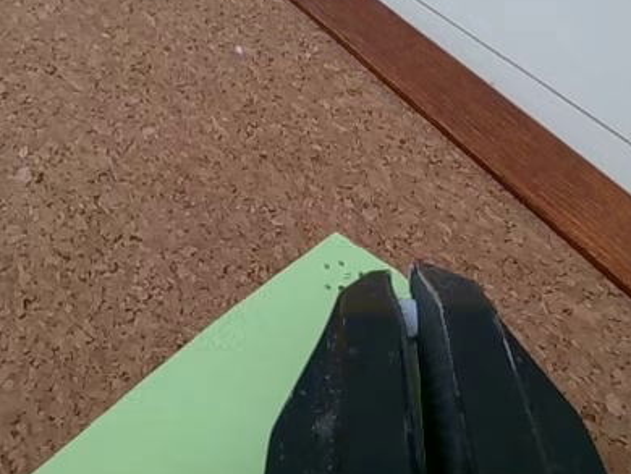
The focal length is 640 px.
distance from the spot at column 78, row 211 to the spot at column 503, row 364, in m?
0.091 metres.
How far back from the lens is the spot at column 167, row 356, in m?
0.109 metres.
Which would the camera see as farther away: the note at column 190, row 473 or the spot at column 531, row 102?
The spot at column 531, row 102.
